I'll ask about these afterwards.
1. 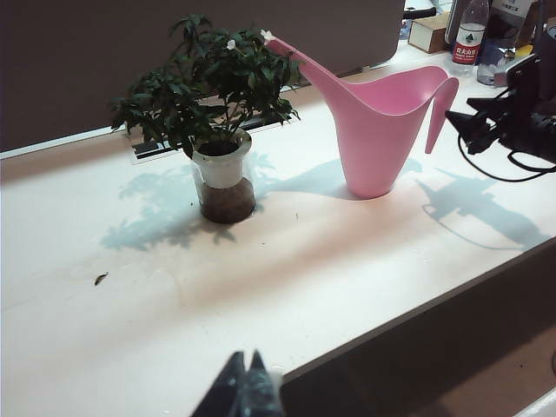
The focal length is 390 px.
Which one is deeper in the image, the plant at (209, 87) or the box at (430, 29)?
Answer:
The box.
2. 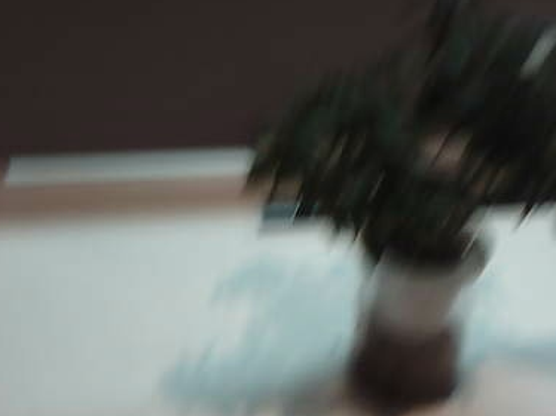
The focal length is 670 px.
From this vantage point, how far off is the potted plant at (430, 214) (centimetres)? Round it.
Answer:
42cm.
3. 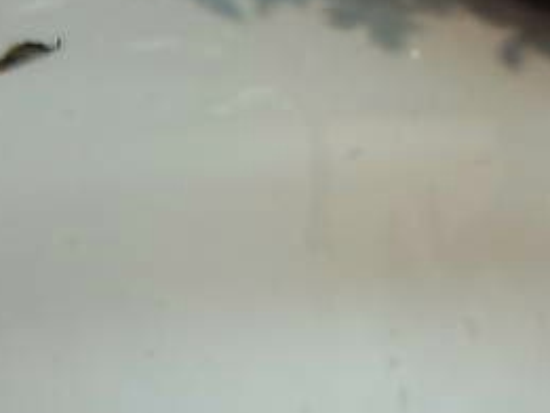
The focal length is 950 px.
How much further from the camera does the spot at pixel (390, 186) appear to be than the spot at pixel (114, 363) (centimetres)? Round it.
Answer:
5cm.
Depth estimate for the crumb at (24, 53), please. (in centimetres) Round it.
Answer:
37cm.
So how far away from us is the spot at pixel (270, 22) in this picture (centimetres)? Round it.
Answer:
39cm.
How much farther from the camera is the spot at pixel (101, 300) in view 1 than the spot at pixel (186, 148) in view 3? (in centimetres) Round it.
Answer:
25cm.
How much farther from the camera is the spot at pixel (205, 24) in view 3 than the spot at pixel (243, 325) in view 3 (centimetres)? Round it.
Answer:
12cm.
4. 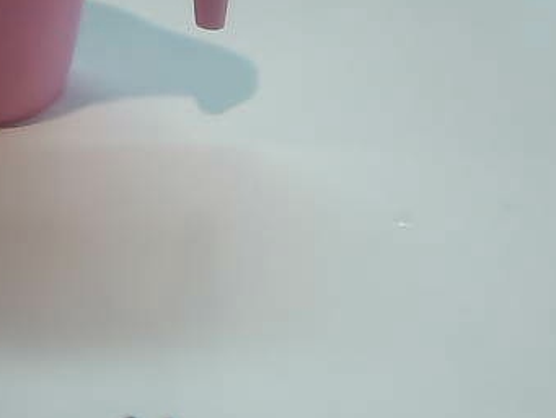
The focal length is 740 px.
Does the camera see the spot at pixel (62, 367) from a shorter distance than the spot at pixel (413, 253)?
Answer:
Yep.
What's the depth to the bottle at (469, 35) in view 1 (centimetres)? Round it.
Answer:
107cm.
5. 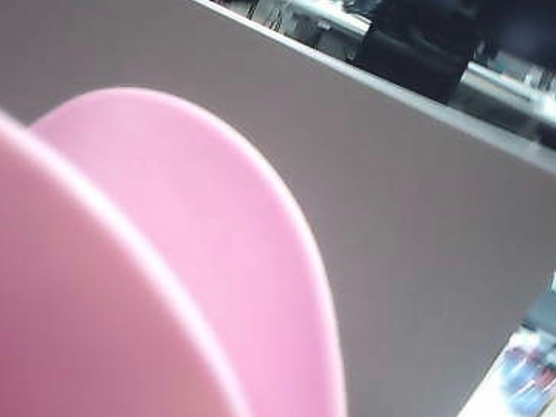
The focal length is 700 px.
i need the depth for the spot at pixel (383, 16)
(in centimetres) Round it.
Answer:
277cm.
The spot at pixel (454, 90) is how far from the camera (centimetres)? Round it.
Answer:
292cm.
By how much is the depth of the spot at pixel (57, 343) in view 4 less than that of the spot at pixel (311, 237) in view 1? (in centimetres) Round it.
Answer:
42cm.
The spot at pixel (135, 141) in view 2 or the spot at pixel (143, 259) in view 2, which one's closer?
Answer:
The spot at pixel (143, 259) in view 2.
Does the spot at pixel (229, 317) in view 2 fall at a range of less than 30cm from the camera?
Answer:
Nope.
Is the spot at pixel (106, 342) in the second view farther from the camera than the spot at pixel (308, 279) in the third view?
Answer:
Yep.
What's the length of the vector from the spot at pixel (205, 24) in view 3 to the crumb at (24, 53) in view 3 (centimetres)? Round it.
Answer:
7cm.
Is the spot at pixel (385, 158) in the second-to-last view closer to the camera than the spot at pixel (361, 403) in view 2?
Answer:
Yep.
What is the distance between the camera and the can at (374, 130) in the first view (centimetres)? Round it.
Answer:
62cm.
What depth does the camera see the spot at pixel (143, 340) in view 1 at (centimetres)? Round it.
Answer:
53cm.
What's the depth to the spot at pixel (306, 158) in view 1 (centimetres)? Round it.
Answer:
85cm.
